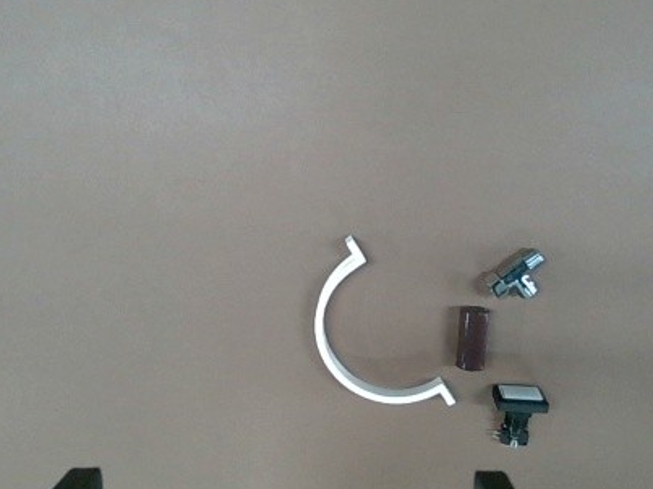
How far from the point at (495, 301) is the white curved clip @ (334, 365) in millimetres? Leave out the unit.

176

Need depth of the white curved clip @ (334, 365) from the camera. I need it in millimetres. Leave out the unit.

637

Depth estimate for the white-capped switch @ (517, 405), please. I need it in millimetres. Leave out the unit.

623

distance camera the small metal fitting @ (517, 272)
I need it in millimetres. Leave out the unit.

618

Give the depth of the dark brown block @ (472, 337) relative to the camera. I need it in millimetres. Leave out the unit.

626

Given 300 millimeters, is the point at (289, 0) nearer the camera than that? Write 1 for yes and 0 for no.

0

